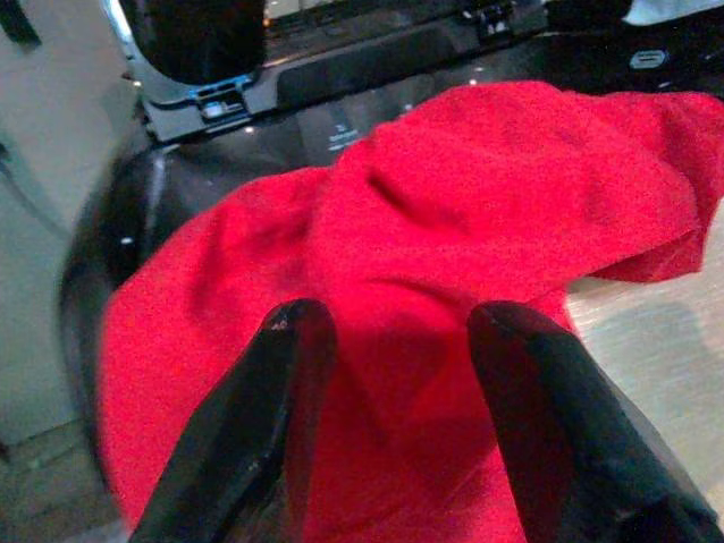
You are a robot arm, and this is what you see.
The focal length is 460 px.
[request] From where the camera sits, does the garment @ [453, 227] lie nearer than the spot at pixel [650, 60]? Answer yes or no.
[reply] Yes.
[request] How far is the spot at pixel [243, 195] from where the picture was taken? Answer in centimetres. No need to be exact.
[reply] Approx. 16 centimetres.
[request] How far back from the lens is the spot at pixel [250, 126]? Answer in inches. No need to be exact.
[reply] Approx. 16 inches.
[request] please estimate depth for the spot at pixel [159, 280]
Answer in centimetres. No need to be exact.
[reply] Approx. 14 centimetres.
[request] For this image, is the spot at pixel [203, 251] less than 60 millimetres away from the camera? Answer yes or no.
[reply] No.
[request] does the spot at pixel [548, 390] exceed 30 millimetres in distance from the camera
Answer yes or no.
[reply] Yes.
